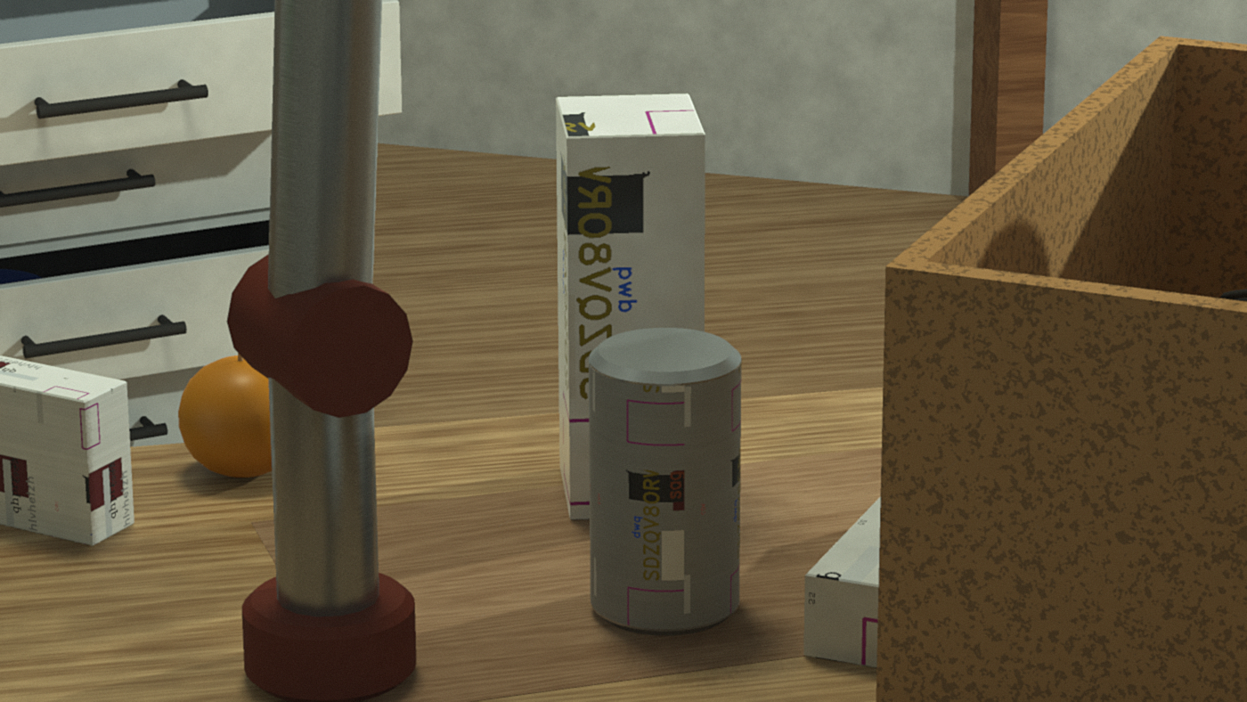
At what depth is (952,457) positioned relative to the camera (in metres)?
1.311

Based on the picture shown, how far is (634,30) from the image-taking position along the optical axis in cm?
441.1

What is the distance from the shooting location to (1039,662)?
4.339ft

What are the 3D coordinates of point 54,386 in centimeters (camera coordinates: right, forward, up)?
(-26.3, 161.5, -1.6)

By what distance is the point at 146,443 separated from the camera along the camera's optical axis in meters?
3.094

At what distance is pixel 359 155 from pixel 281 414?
0.377 ft

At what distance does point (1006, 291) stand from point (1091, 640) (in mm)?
138

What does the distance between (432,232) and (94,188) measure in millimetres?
1259

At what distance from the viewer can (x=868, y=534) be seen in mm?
1529

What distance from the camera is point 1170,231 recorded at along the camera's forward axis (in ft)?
5.384

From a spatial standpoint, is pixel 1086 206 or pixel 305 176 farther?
pixel 1086 206

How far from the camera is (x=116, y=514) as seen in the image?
1.632 metres

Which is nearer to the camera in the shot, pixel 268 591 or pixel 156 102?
pixel 268 591

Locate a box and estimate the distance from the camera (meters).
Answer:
(623, 241), 1.604 meters

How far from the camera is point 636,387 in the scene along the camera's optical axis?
1.481 m

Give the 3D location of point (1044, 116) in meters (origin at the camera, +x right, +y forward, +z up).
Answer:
(0.515, 4.274, 0.287)

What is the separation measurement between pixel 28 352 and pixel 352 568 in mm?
1511

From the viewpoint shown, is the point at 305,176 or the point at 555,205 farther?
the point at 555,205
